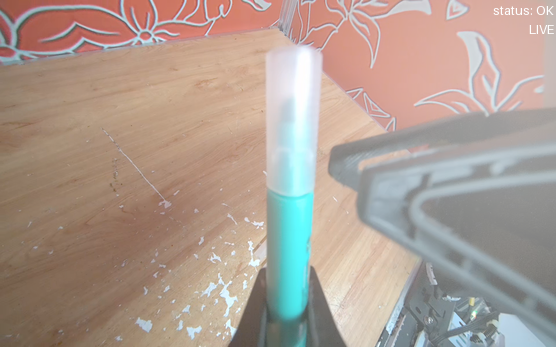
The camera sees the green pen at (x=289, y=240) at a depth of 58 mm.
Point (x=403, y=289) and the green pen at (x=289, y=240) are 396 mm apart.
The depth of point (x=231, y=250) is 295 mm.
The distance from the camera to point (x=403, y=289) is 342 mm.
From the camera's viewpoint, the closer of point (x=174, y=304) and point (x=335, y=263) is point (x=174, y=304).
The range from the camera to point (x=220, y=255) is 287 mm.
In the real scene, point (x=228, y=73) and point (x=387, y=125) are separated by 507 mm, point to point.
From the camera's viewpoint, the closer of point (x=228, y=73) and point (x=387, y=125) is point (x=228, y=73).
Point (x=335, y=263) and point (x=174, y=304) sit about 241 mm from each other.
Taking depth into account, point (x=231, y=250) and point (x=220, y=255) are 18 mm apart.
